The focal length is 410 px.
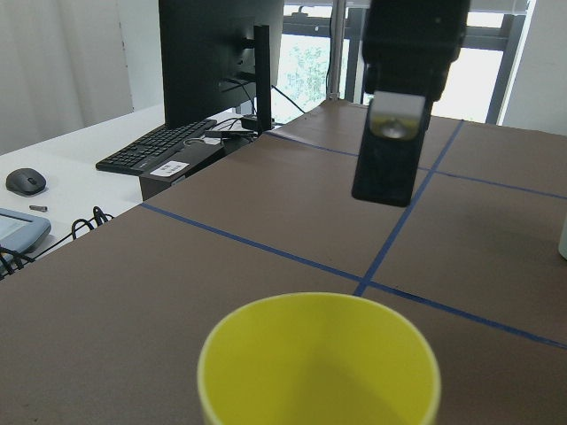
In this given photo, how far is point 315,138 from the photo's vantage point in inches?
38.15

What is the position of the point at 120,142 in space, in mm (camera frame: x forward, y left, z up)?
(1181, 470, 205)

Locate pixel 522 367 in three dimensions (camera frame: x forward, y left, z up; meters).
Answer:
(0.412, -0.240, -0.155)

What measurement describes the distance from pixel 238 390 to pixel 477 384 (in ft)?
1.11

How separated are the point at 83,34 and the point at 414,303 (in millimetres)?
2117

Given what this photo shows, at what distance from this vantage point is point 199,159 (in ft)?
3.06

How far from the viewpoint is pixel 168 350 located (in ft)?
1.39

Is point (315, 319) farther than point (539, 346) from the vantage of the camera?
No

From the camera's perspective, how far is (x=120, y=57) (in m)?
1.99

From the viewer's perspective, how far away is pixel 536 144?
0.96 m

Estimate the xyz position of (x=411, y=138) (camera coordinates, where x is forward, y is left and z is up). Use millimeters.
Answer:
(134, -42, 25)

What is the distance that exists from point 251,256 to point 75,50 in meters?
1.99

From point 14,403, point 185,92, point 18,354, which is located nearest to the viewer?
point 14,403

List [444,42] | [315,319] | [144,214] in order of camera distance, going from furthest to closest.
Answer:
[144,214] > [315,319] > [444,42]

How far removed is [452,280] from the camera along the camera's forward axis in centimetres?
53.0

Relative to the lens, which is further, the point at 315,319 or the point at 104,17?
the point at 104,17

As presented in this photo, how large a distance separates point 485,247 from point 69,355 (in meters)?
0.55

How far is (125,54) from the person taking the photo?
6.470 ft

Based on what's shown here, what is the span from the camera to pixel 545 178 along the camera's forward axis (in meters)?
0.80

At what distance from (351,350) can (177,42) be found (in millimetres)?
812

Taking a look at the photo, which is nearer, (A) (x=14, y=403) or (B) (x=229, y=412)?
(B) (x=229, y=412)

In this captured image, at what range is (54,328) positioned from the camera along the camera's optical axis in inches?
17.61

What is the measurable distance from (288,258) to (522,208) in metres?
0.43
